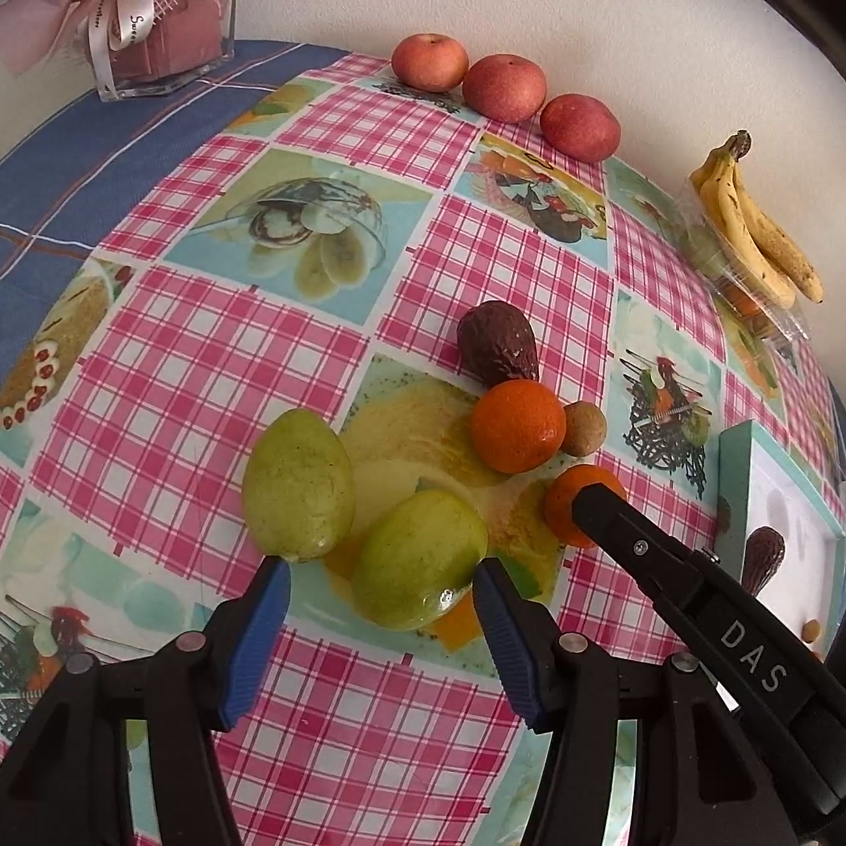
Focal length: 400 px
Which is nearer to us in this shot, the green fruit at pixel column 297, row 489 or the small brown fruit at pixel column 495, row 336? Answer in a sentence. The green fruit is nearer the lens.
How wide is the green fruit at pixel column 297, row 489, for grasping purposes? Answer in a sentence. That'd be about 35mm.
